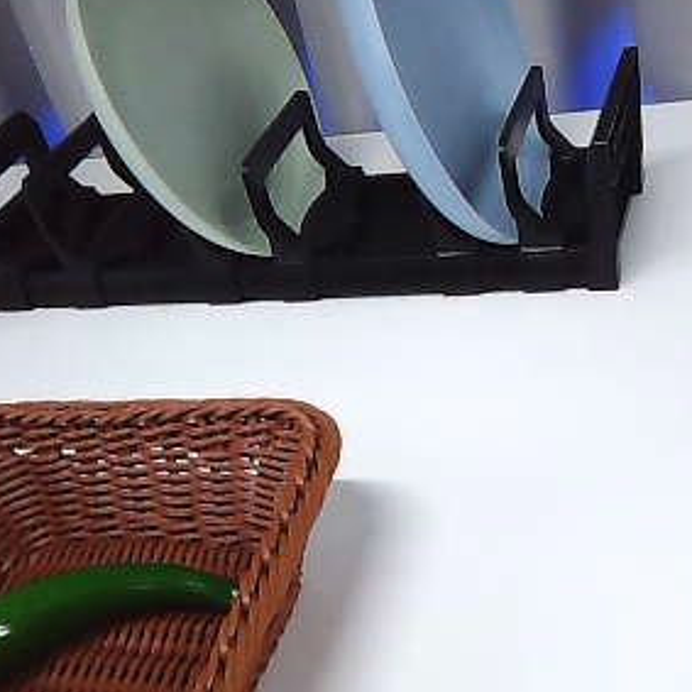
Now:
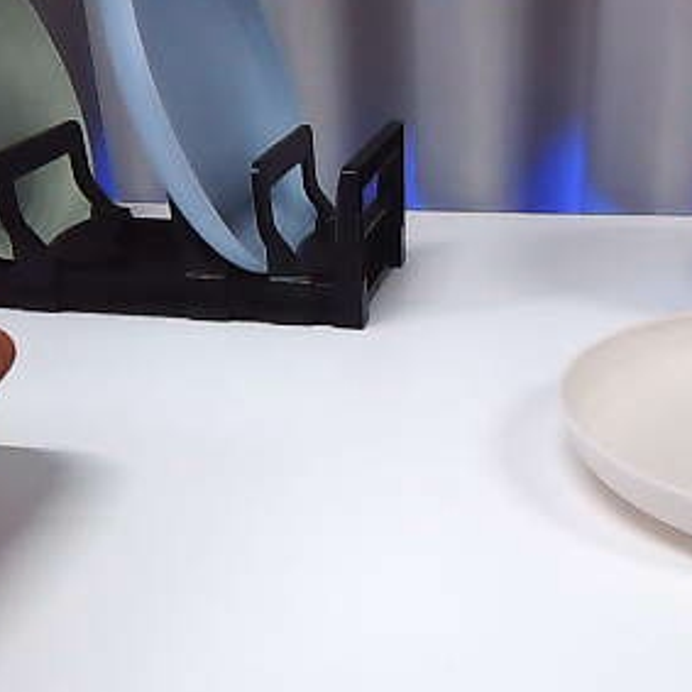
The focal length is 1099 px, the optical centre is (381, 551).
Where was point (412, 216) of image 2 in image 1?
[646, 119]
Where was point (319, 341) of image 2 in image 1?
[573, 305]
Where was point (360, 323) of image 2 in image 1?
[615, 284]
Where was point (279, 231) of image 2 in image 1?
[524, 196]
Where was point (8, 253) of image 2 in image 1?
[267, 251]
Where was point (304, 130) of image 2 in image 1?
[535, 73]
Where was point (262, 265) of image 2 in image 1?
[512, 238]
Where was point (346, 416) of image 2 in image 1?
[622, 411]
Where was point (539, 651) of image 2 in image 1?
out of view
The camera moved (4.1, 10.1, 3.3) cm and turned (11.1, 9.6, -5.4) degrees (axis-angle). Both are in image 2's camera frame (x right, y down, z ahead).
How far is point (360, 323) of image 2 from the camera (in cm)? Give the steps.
In image 1: (615, 284)
Lens distortion: small
With the camera's turn undone = (615, 284) rotated by (-11.1, -9.6, 5.4) degrees = (437, 519)
Shift in y = 519 - 323 = 196 px
Pixels from centre = 519 - 551 = -32 px
Depth = (focal length * move down - pixels from centre * move ahead) / shift = (1099 * 10.1 - (-32) * 3.3) / 196 = (11099.9 - (-105.6)) / 196 = 11205.5 / 196 = 57.2 cm
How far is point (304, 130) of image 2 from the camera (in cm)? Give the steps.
In image 1: (535, 73)
Lens distortion: small
With the camera's turn undone = (535, 73) rotated by (-11.1, -9.6, 5.4) degrees = (377, 320)
Shift in y = 320 - 130 = 190 px
Pixels from centre = 320 - 551 = -231 px
Depth = (focal length * move down - pixels from centre * move ahead) / shift = (1099 * 10.1 - (-231) * 3.3) / 190 = (11099.9 - (-762.3)) / 190 = 11862.2 / 190 = 62.4 cm
